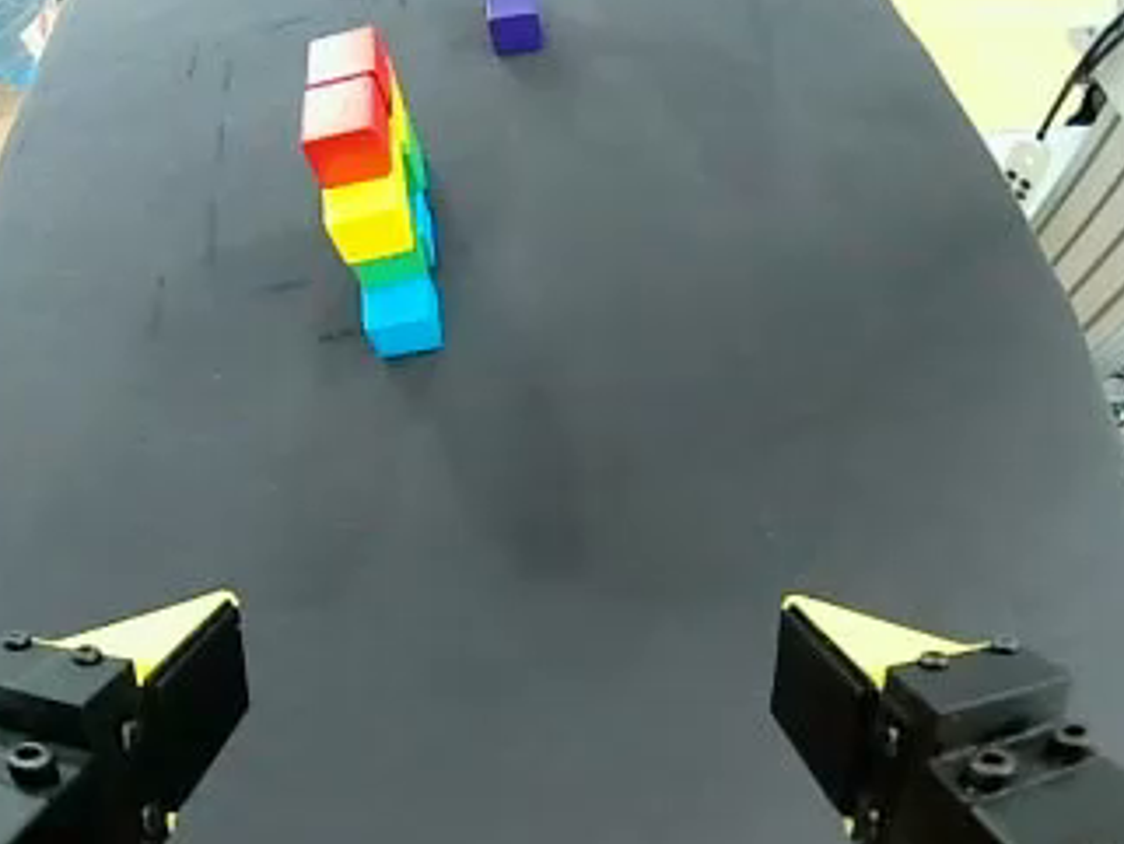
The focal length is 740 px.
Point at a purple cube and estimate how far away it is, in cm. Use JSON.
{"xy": [516, 22], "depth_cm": 41.9}
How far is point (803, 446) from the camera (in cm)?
30.6
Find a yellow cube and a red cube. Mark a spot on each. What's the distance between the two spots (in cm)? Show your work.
Yellow cube: at (369, 215), depth ≈ 28.3 cm
Red cube: at (344, 113), depth ≈ 27.0 cm
Difference across the image ≈ 3.9 cm
Depth difference = 28.3 − 27.0 = 1.3 cm
Total distance = √(difference across the image² + depth difference²) = √(3.9² + 1.3²) = 4.1 cm
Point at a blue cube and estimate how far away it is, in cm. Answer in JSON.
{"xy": [407, 306], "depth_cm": 33.0}
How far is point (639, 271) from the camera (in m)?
0.357
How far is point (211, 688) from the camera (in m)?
0.088
